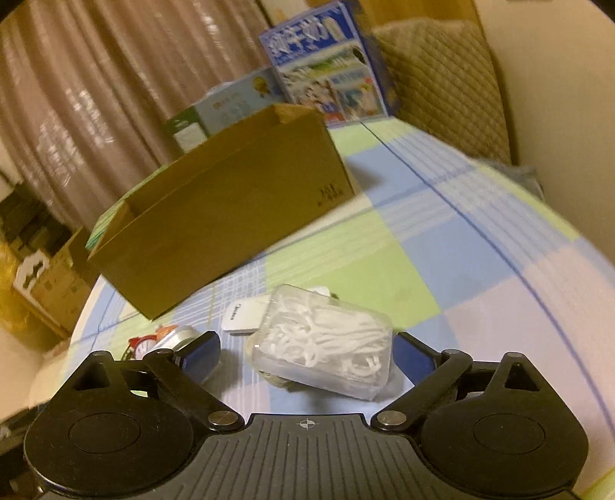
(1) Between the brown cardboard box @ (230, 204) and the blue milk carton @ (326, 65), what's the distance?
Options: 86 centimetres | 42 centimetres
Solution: 42 centimetres
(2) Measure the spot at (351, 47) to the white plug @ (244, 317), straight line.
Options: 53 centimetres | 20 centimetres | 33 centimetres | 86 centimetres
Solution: 53 centimetres
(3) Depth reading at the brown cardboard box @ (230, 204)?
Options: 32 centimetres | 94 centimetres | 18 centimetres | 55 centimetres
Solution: 32 centimetres
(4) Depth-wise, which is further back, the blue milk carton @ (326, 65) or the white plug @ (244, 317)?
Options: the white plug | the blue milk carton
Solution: the blue milk carton
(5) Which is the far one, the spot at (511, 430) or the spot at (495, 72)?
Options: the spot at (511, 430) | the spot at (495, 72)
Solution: the spot at (495, 72)
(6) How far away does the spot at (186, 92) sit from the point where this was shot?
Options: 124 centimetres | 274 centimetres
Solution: 124 centimetres
